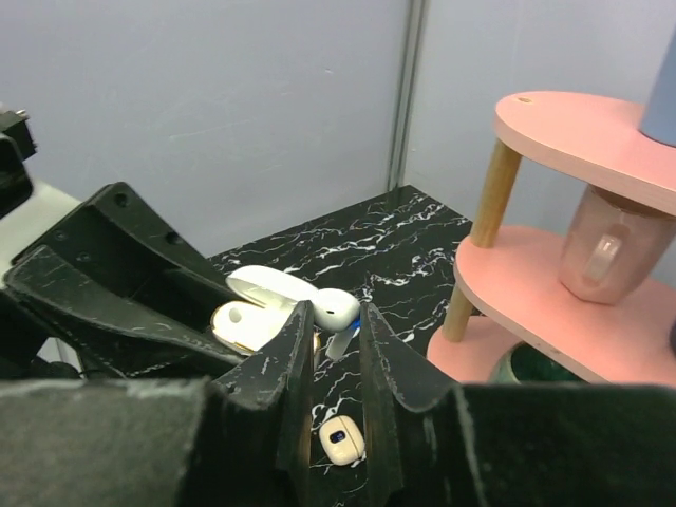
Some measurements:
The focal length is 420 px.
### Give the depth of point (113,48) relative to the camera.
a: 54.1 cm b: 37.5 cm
a

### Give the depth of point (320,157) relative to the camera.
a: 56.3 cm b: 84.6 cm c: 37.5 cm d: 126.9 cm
b

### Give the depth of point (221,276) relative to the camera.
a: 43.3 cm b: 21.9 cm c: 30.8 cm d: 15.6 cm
b

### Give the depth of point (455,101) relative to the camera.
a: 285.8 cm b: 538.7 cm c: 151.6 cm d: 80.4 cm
d

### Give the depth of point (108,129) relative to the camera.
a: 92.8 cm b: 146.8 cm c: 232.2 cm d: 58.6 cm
d

